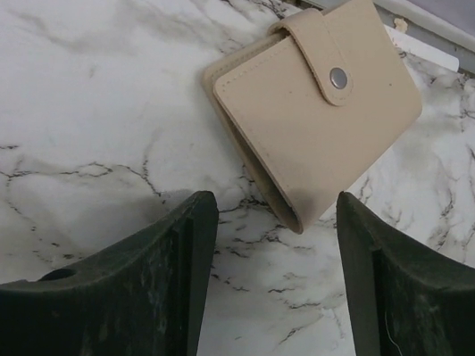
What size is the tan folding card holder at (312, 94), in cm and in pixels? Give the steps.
Real span ≈ 8.0 cm
Opposite edges: (274, 24), (361, 174)
Span in pixels = √((361 - 274)² + (174 - 24)²) = 173 px
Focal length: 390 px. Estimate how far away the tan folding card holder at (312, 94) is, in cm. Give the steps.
Distance from the camera = focal length · real span / span in pixels = 390 · 8.0 / 173 = 18.0 cm
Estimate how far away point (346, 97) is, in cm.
17.7
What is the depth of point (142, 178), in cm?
14.1
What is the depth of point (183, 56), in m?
0.154
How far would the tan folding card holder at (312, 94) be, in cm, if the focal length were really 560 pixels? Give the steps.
Distance from the camera = focal length · real span / span in pixels = 560 · 8.0 / 173 = 25.9 cm
